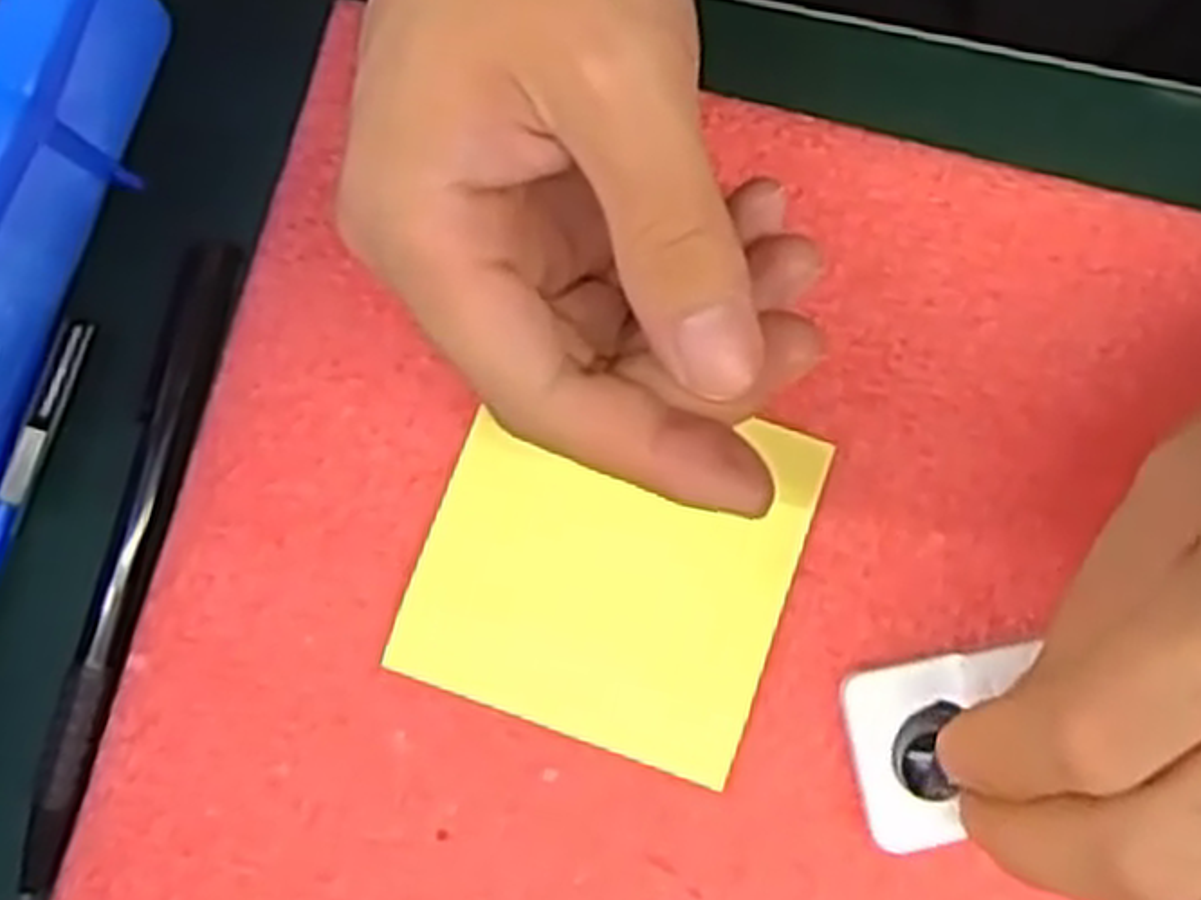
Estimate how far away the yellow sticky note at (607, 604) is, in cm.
29.7
